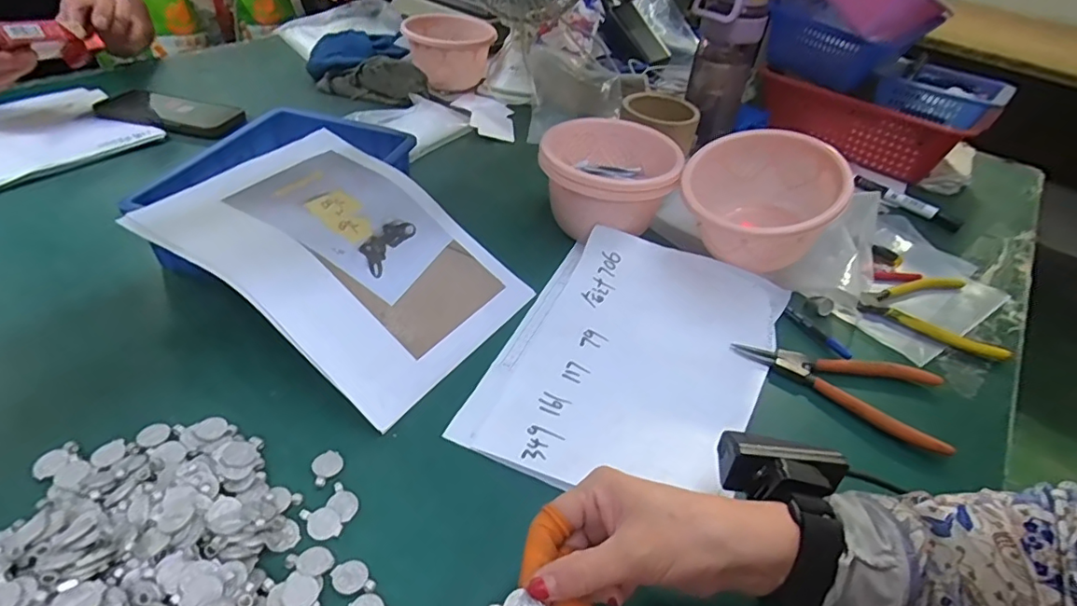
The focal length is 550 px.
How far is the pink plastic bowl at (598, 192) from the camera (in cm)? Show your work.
Edges: (538, 163), (685, 163)
Real size across the view ≈ 16.4 cm
Size in the image = 685 - 538 = 147 px
Depth = focal length * real size / size in the image = 550 * 16.4 / 147 = 61.4 cm
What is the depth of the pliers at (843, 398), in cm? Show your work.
Edges: (732, 345), (954, 451)
Real size across the view ≈ 22.2 cm
Size in the image = sqrt((954 - 732)^2 + (451 - 345)^2) = 246 px
Depth = focal length * real size / size in the image = 550 * 22.2 / 246 = 49.6 cm
